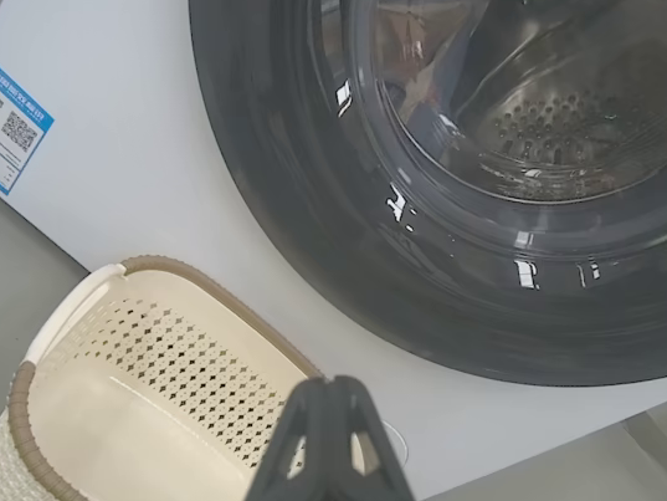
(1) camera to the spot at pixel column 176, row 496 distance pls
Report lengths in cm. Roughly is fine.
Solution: 50
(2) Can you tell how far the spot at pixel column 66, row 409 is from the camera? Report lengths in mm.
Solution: 473
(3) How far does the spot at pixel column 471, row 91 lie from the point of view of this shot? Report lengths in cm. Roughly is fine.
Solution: 40
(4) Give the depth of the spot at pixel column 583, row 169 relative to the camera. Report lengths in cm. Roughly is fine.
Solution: 41
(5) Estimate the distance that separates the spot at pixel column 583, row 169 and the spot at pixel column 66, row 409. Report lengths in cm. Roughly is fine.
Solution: 42
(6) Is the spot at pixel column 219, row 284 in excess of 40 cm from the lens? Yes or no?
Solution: Yes
